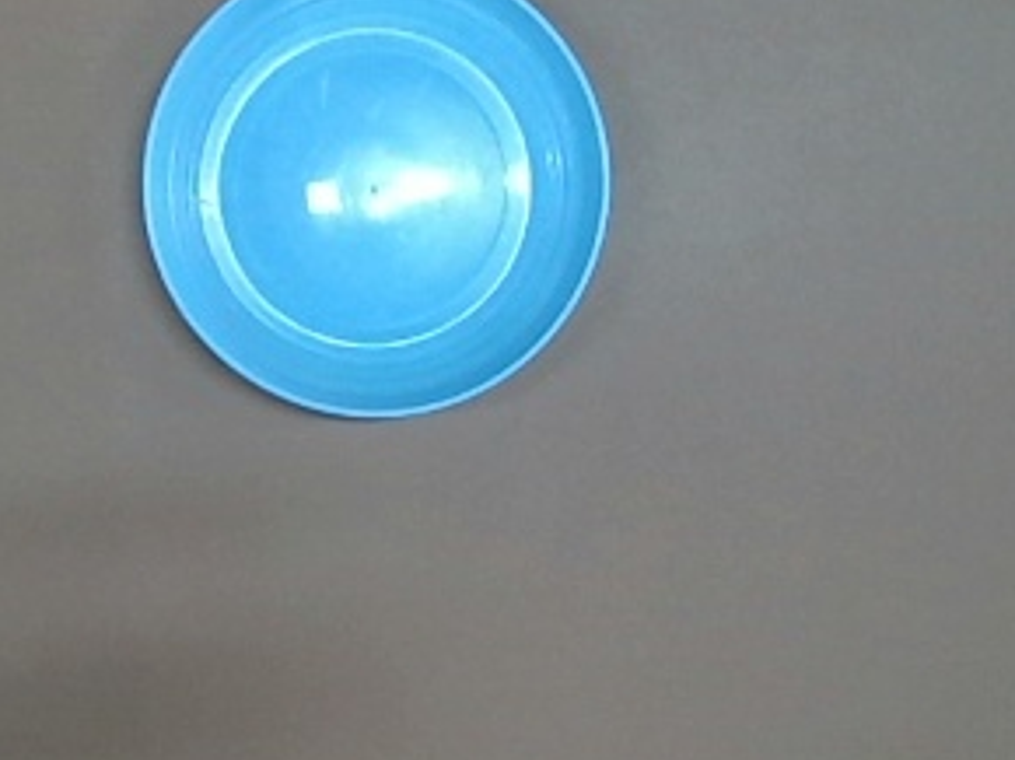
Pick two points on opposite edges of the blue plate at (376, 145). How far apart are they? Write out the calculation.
Actual size: about 19.6 cm
Opposite edges: (145, 182), (607, 182)
Apparent size = 607 - 145 = 462 px
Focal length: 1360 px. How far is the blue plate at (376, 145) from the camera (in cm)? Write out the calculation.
Depth = focal length * actual size / apparent size = 1360 * 19.6 / 462 = 57.7 cm
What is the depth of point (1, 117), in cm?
59.5
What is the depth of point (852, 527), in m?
0.605
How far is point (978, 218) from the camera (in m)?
0.594
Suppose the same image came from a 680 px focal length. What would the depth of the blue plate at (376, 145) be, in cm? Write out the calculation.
Depth = focal length * actual size / apparent size = 680 * 19.6 / 462 = 28.8 cm
